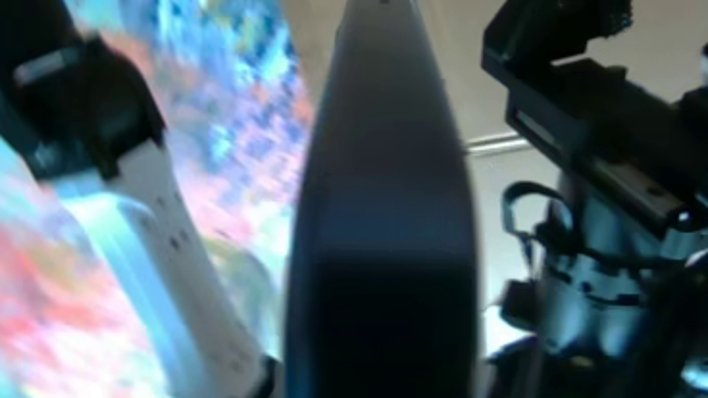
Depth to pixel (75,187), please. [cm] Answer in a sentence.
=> The camera is separated from pixel (75,187) by 37.1 centimetres.
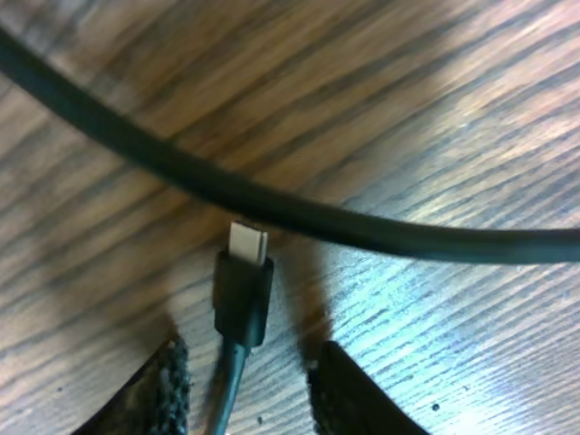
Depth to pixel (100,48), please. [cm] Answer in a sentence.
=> The camera is separated from pixel (100,48) by 6.3 centimetres.
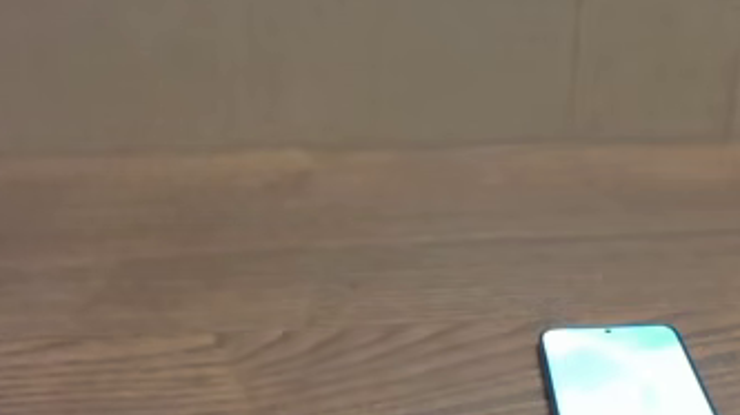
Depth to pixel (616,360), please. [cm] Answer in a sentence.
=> The camera is separated from pixel (616,360) by 34.7 centimetres.
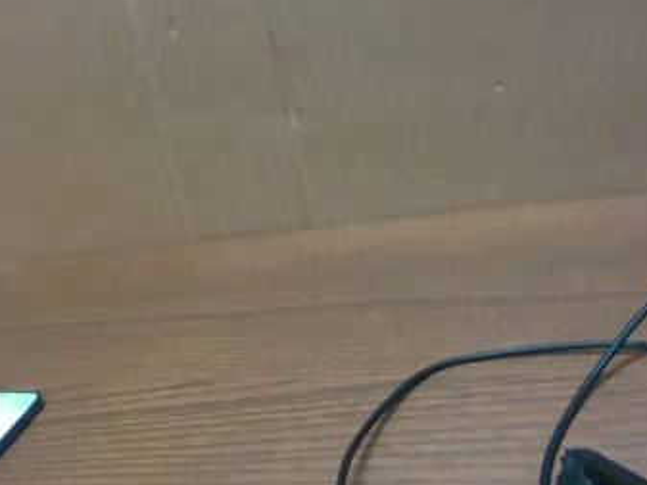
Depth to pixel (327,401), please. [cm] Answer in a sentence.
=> The camera is separated from pixel (327,401) by 40.0 centimetres.
